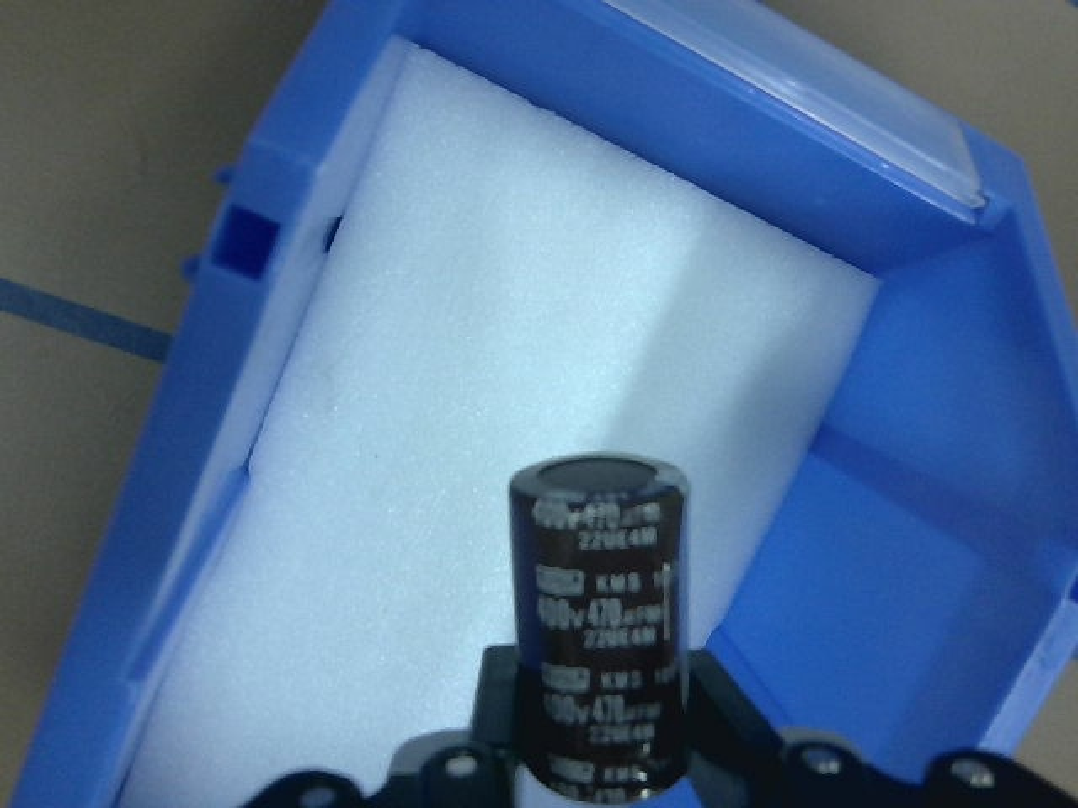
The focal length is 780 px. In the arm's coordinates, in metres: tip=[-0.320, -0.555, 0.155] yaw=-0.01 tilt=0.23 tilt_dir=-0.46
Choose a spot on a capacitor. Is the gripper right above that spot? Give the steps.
Capacitor: at (597, 517)
Where the gripper would land: (601, 691)
Offset right in the picture ≈ -0.006 m
Offset up in the picture ≈ 0.045 m
Picture right, in the arm's axes = (cos(yaw), sin(yaw)) = (cos(-0.01), sin(-0.01)) = (1.000, -0.010)
Picture up, in the arm's axes = (-sin(yaw), cos(yaw)) = (0.010, 1.000)
Move = offset right · picture right + offset up · picture up = -0.006 · (1.000, -0.010) + 0.045 · (0.010, 1.000) = (-0.006, 0.045) m
Goal = tip + move = (-0.320, -0.555) + (-0.006, 0.045) = (-0.326, -0.510) m
Distance to move = √((-0.006)² + 0.045²) = 0.045 m
Lined up (within 0.02 m)? 0.045 ≥ 0.02, so no
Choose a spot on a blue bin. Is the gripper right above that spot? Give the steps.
Blue bin: at (903, 618)
Where the gripper would land: (601, 691)
Offset right in the picture ≈ 0.111 m
Offset up in the picture ≈ -0.024 m (as if seen from straight overhead; perspective puts the point's pixel above the landing spot)
Picture right, in the arm's axes = (cos(yaw), sin(yaw)) = (cos(-0.01), sin(-0.01)) = (1.000, -0.010)
Picture up, in the arm's axes = (-sin(yaw), cos(yaw)) = (0.010, 1.000)
Move = offset right · picture right + offset up · picture up = 0.111 · (1.000, -0.010) + (-0.024) · (0.010, 1.000) = (0.111, -0.025) m
Goal = tip + move = (-0.320, -0.555) + (0.111, -0.025) = (-0.209, -0.580) m
Distance to move = √(0.111² + (-0.025)²) = 0.114 m
Lined up (within 0.02 m)? 0.114 ≥ 0.02, so no
